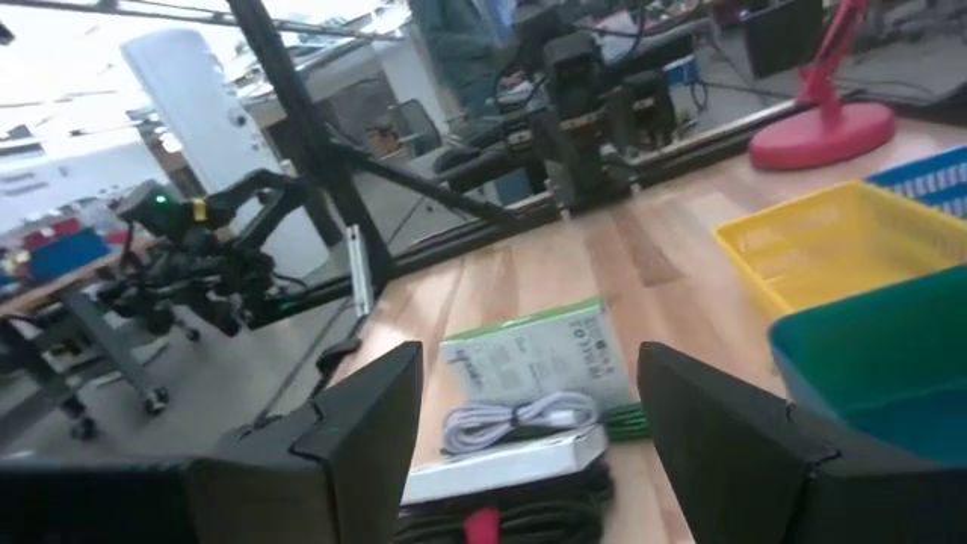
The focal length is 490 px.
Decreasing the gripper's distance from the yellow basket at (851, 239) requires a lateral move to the right.
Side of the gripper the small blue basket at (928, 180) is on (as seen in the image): right
